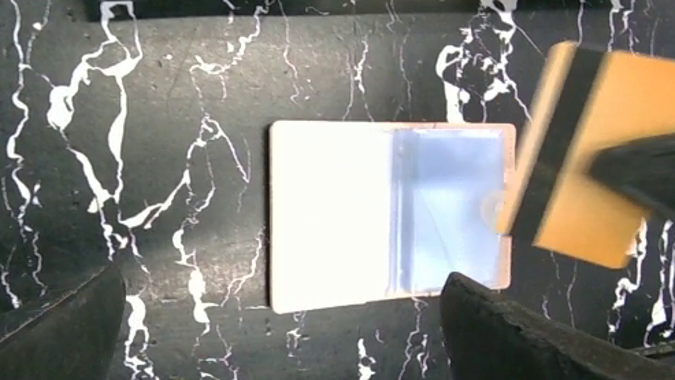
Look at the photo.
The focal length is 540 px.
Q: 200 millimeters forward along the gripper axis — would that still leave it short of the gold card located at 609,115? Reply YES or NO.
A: NO.
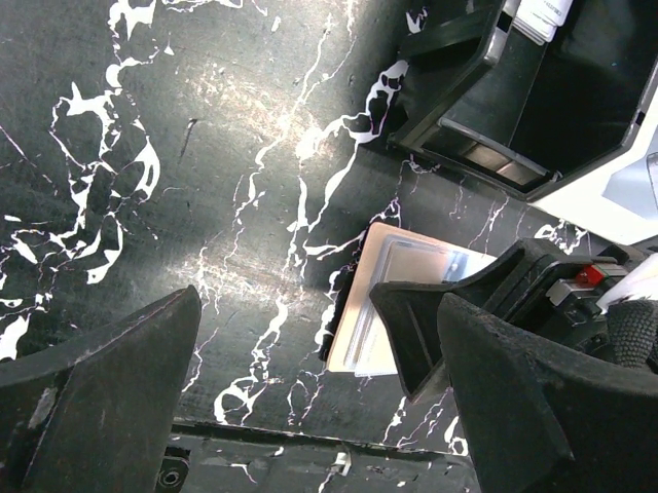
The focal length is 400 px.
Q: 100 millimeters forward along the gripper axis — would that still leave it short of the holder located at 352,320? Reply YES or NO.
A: NO.
